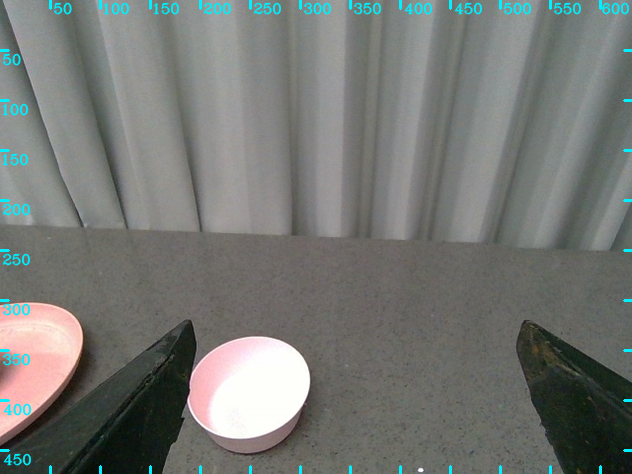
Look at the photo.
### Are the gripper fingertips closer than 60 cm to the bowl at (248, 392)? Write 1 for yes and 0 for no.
1

